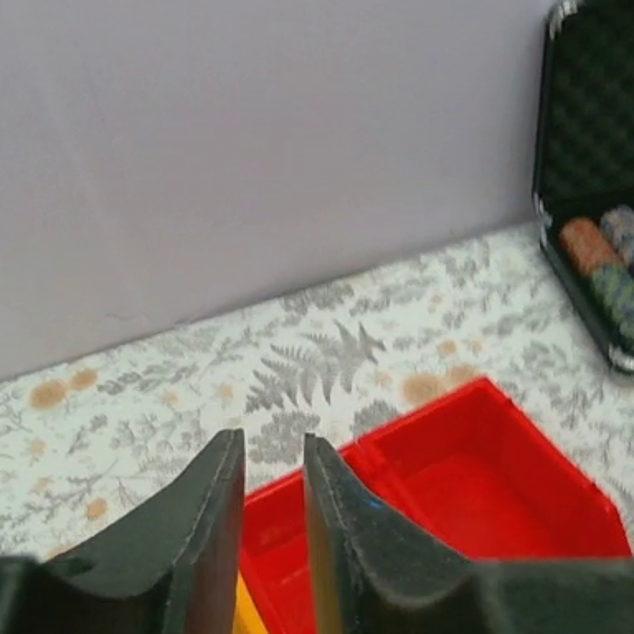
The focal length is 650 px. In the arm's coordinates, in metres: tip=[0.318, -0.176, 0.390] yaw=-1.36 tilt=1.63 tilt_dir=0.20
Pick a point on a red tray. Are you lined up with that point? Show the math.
Red tray: pixel (463, 464)
Spot straight below the gripper: below the picture
Error right in the picture: about 0.114 m
Error up in the picture: about 0.231 m
Picture right, in the arm's axes = (cos(yaw), sin(yaw)) = (cos(-1.36), sin(-1.36)) = (0.209, -0.978)
Picture up, in the arm's axes = (-sin(yaw), cos(yaw)) = (0.978, 0.209)
Move = error right * picture right + error up * picture up = 0.114 * (0.209, -0.978) + 0.231 * (0.978, 0.209) = (0.250, -0.063) m
Goal = tip + move = (0.318, -0.176) + (0.250, -0.063) = (0.568, -0.239) m
Distance to move = sqrt(0.250^2 + (-0.063)^2) = 0.258 m
Lined up (within 0.02 m)? 0.258 >= 0.02, so no
